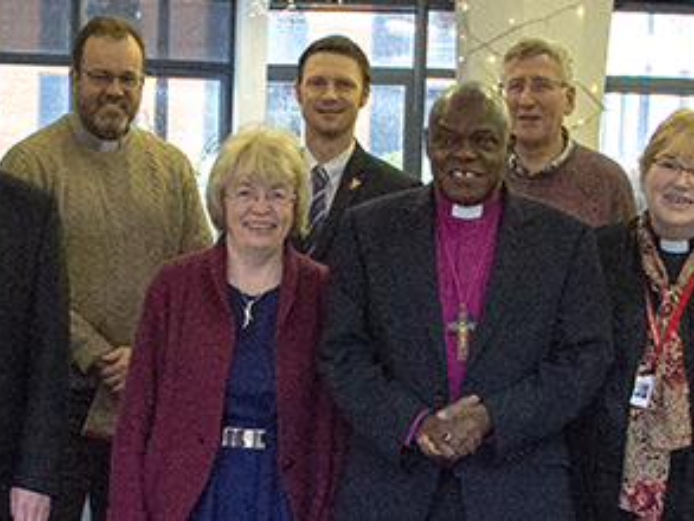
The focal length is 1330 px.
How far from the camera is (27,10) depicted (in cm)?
953

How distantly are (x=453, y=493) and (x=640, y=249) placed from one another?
2.27 ft

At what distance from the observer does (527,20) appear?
6.30 m

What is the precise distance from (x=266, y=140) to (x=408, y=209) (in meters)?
0.33

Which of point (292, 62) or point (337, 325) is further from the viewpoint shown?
point (292, 62)

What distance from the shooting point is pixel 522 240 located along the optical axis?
2735mm

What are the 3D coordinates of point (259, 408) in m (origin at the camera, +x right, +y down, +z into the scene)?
(-0.18, 0.30, 2.73)

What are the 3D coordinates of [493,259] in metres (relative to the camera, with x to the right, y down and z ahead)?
(0.30, 0.00, 2.73)

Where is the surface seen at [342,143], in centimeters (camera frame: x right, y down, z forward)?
(-1, -32, 366)

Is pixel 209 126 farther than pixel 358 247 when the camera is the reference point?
Yes

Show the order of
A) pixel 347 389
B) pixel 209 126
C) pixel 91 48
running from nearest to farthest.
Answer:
pixel 347 389, pixel 91 48, pixel 209 126

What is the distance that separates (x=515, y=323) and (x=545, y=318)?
0.07 meters

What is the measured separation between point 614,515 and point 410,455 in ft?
1.68

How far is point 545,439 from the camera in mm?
2731

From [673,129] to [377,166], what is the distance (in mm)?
895

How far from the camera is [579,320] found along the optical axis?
2.72m

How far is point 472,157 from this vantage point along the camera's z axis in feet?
8.85

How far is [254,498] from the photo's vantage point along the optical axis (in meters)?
2.73

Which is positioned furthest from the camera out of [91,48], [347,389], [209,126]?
[209,126]

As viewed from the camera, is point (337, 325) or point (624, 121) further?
point (624, 121)

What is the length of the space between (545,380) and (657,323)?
0.35 meters

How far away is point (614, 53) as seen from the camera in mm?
11701

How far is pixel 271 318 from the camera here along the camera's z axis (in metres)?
2.75
